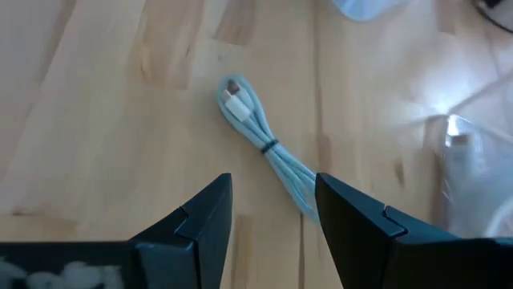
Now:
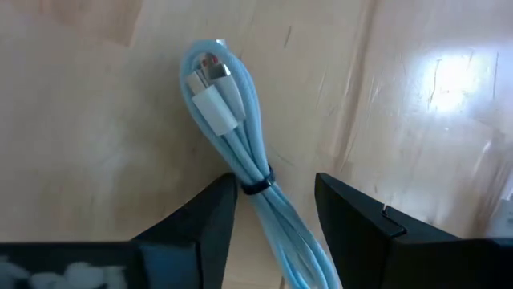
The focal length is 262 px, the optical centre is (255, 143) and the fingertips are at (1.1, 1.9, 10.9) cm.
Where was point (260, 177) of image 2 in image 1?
[269, 140]
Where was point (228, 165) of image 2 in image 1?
[249, 139]
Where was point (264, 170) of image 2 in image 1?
[271, 137]
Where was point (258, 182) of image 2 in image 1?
[268, 143]
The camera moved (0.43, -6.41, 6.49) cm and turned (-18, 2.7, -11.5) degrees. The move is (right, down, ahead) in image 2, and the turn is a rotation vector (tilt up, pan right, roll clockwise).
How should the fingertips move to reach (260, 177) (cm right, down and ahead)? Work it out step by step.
Same point in image 1: (269, 140)
Lens distortion: small
With the camera's turn undone = (269, 140) rotated by (18, -2.7, 11.5) degrees = (266, 57)
Disparity in y = 57 - 177 = -120 px
Pixels from centre = 57 - 143 = -86 px
Depth = (focal length · move down - pixels from centre · move ahead) / disparity = (262 · (-6.41) - (-86) · 6.49) / (-120) = (-1679.42 - (-558.14)) / (-120) = -1121.28 / (-120) = 9.3 cm
Right of the camera = (x - centre x) · depth / focal length = (260 - 255) · 9.3 / 262 = 0.2 cm
Down from the camera = (y - centre y) · depth / focal length = (177 - 143) · 9.3 / 262 = 1.2 cm
Offset = (right, down, depth) - fingertips = (0.2, 1.2, 9.3) - (1.1, 1.9, 10.9) = (-0.9, -0.7, -1.6) cm
If I closed now, would that point be between the fingertips? maybe
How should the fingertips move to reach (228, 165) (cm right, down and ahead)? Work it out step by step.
Same point in image 1: (249, 139)
Lens distortion: small
With the camera's turn undone = (249, 139) rotated by (18, -2.7, 11.5) degrees = (246, 51)
Disparity in y = 51 - 165 = -114 px
Pixels from centre = 51 - 143 = -92 px
Depth = (focal length · move down - pixels from centre · move ahead) / disparity = (262 · (-6.41) - (-92) · 6.49) / (-114) = (-1679.42 - (-597.08)) / (-114) = -1082.34 / (-114) = 9.5 cm
Right of the camera = (x - centre x) · depth / focal length = (228 - 255) · 9.5 / 262 = -1.0 cm
Down from the camera = (y - centre y) · depth / focal length = (165 - 143) · 9.5 / 262 = 0.8 cm
Offset = (right, down, depth) - fingertips = (-1.0, 0.8, 9.5) - (1.1, 1.9, 10.9) = (-2.1, -1.1, -1.4) cm
If I closed now, would that point be between the fingertips? maybe
